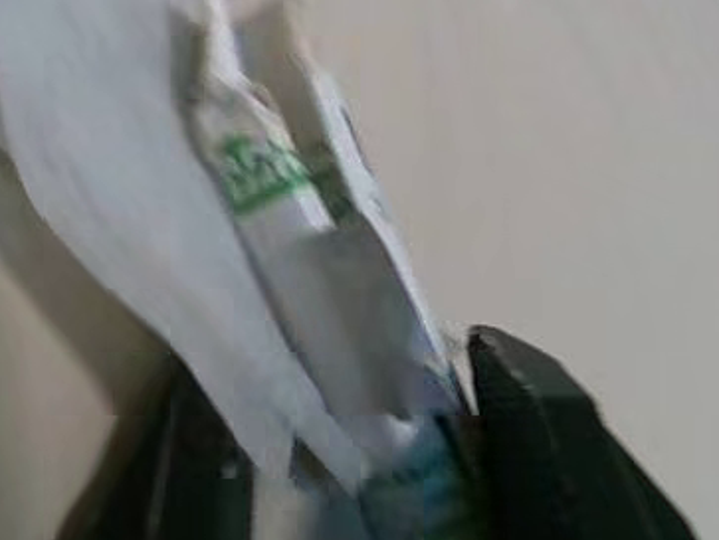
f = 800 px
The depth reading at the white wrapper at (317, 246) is ten centimetres.
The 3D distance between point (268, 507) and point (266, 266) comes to three centimetres.
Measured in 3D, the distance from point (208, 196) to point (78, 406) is three centimetres.
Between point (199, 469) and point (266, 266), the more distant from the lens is point (266, 266).
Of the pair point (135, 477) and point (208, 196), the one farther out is point (208, 196).
